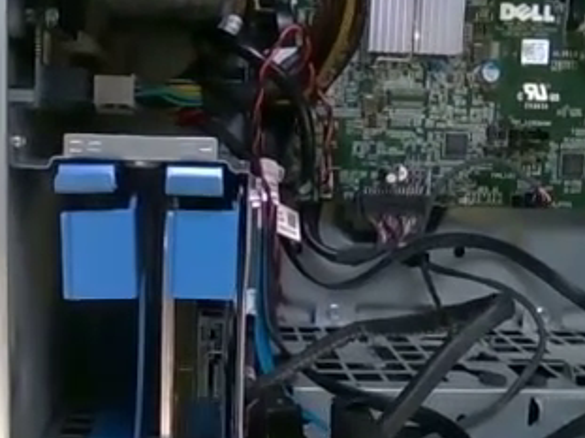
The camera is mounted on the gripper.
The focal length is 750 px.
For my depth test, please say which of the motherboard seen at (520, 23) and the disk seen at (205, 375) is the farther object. motherboard
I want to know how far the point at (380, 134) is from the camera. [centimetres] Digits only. 36.0
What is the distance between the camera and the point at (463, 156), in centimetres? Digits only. 36.5
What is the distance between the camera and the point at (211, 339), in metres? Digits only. 0.227
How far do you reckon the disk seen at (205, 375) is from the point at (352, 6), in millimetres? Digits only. 148
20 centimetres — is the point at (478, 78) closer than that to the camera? no
